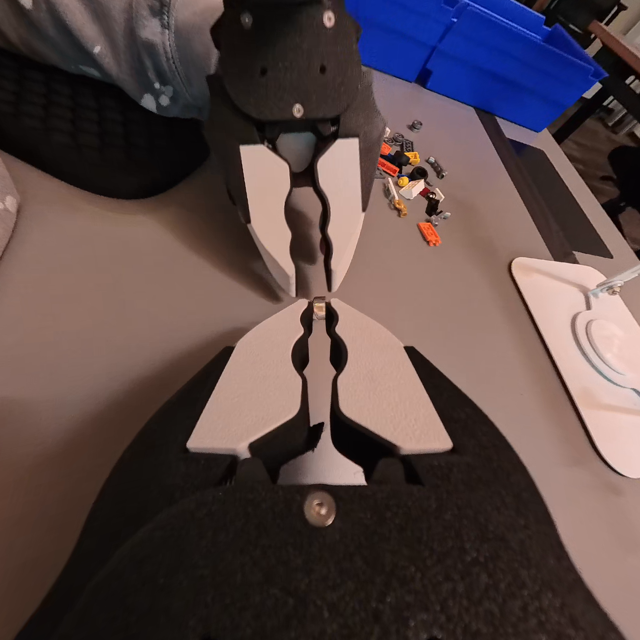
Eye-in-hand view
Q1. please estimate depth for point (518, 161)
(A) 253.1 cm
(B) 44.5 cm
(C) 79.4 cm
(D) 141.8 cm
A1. (B)

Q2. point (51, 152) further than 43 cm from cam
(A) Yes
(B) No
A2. (B)

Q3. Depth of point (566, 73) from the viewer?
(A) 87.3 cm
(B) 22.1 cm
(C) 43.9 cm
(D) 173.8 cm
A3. (C)

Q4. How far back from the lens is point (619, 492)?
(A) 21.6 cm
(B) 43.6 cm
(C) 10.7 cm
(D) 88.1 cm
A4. (A)

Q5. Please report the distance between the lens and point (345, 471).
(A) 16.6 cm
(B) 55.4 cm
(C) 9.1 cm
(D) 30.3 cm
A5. (A)

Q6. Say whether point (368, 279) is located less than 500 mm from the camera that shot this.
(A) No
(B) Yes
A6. (B)

